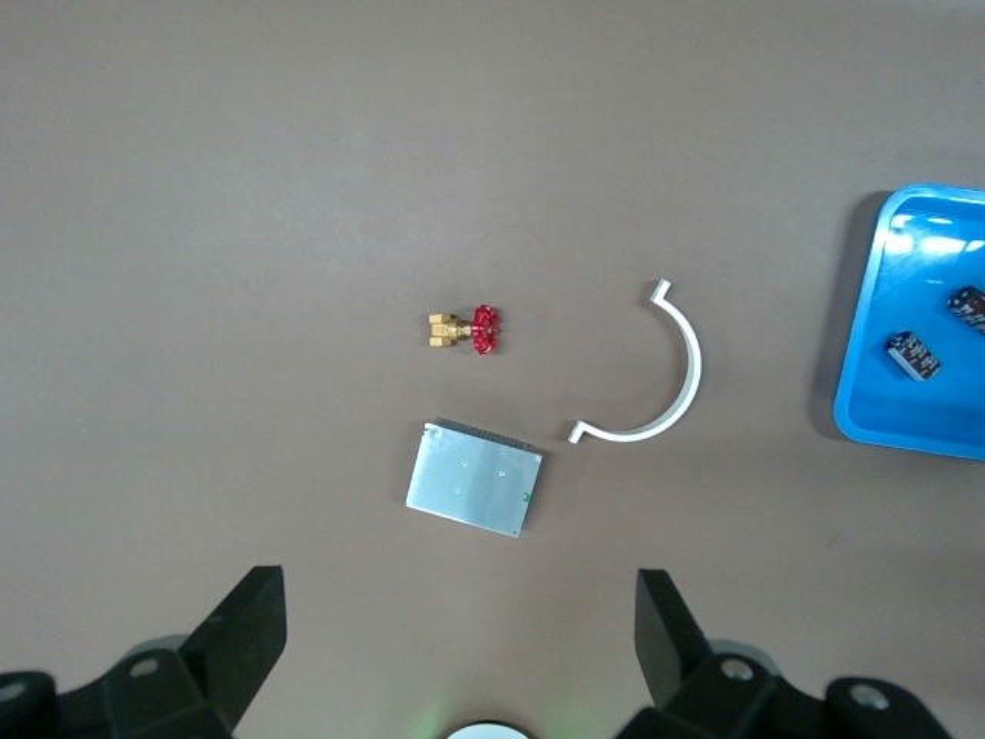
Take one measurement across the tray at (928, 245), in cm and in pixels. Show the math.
True span ≈ 26.6 cm
Edges: (909, 187), (909, 448)
Apparent span = 448 - 187 = 261 px
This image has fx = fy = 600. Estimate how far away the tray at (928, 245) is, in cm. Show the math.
Distance = focal length × true span / apparent span = 600 × 26.6 / 261 = 61.1 cm
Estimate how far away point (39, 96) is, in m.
0.649
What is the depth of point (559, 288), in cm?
64.6
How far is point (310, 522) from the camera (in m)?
0.706
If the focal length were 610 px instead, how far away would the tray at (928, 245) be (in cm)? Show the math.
Distance = focal length × true span / apparent span = 610 × 26.6 / 261 = 62.2 cm
